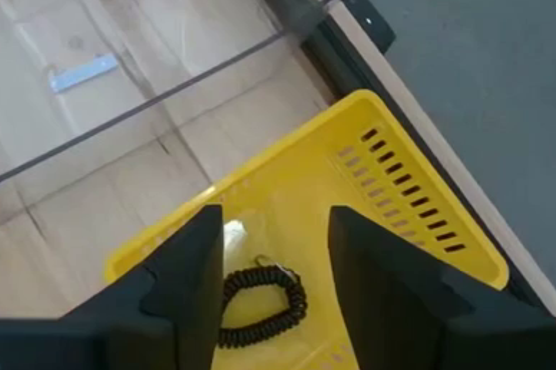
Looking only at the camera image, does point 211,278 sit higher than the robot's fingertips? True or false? False.
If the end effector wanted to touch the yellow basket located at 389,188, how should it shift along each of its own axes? You'd move 2.8 inches right, 2.1 inches down and 5.0 inches forward.
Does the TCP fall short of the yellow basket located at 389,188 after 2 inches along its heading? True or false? True
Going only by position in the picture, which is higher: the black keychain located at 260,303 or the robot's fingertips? The robot's fingertips are higher in the picture.
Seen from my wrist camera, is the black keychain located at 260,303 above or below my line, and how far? Just 4.3 inches down.
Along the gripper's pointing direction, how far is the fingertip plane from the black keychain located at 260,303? 4.1 inches more.
